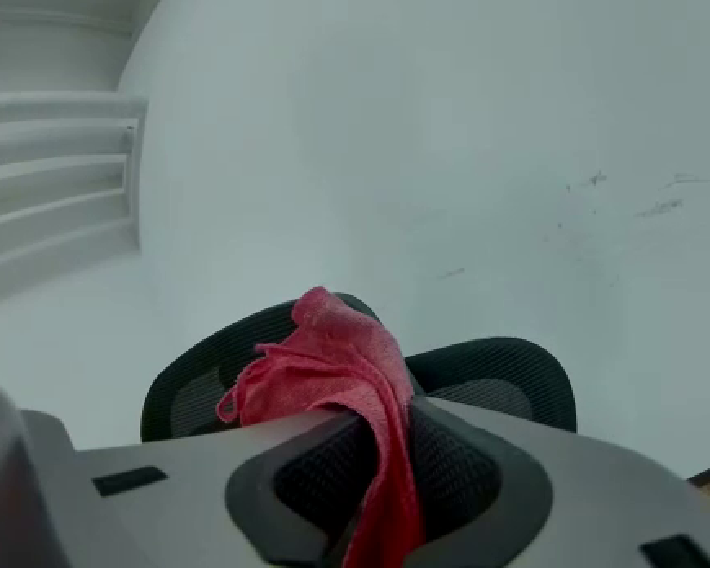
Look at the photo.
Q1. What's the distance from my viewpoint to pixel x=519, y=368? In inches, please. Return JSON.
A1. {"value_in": 7.9}

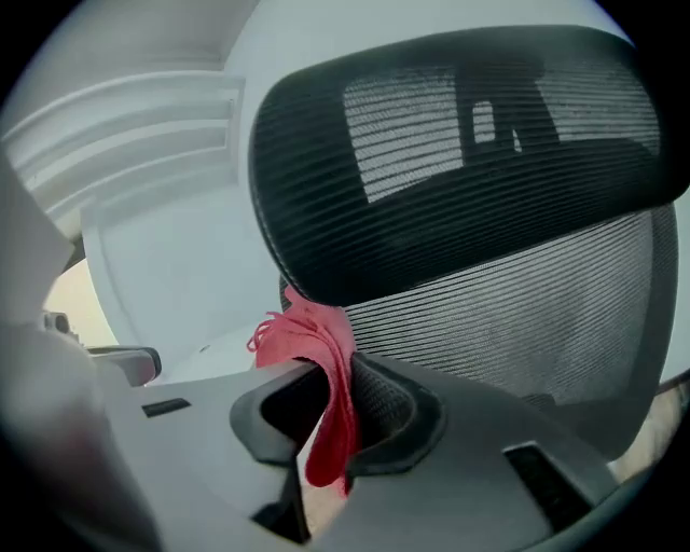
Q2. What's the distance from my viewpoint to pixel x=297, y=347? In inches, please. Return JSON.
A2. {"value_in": 4.4}

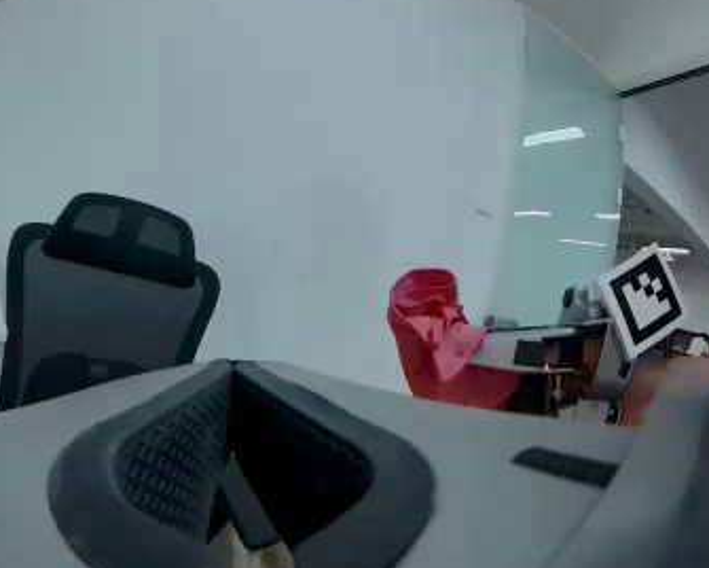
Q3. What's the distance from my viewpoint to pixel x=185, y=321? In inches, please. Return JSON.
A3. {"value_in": 29.4}

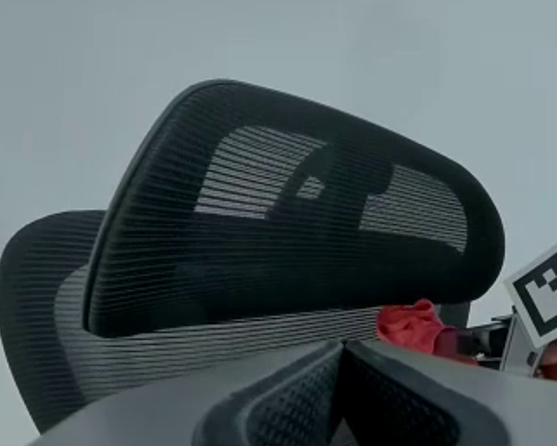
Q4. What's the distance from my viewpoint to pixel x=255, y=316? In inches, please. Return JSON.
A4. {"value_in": 8.2}

